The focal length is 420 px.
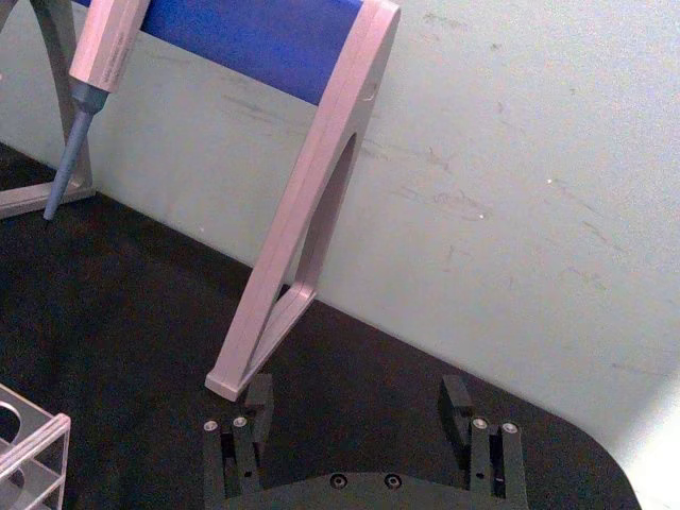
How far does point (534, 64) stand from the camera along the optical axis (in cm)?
33.1

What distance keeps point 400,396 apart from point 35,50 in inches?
20.63

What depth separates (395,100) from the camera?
1.214 ft

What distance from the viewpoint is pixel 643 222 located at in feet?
1.14

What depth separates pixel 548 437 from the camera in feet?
1.25

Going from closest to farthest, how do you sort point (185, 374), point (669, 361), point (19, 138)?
point (185, 374), point (669, 361), point (19, 138)

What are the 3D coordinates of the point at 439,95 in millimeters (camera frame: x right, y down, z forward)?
(88, -138, 359)

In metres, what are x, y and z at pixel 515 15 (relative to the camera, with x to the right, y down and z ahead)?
(0.139, -0.188, 0.324)

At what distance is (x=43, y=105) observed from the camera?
0.47 m

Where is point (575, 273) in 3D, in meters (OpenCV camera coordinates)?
(0.214, 0.016, 0.374)

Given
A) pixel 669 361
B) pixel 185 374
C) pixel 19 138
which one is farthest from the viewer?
pixel 19 138

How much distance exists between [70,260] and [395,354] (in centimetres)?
31.2

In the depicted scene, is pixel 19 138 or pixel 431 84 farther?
pixel 19 138

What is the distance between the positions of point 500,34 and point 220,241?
0.34 meters

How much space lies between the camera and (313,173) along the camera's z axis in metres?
0.26

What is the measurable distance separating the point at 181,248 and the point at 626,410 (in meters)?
0.47

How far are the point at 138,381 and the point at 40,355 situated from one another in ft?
0.22

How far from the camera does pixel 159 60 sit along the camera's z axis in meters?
0.42

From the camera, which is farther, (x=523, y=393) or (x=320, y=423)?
(x=523, y=393)

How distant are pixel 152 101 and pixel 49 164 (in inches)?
6.79

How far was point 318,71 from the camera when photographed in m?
0.26

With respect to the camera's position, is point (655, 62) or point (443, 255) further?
point (443, 255)

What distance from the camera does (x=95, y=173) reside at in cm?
48.8
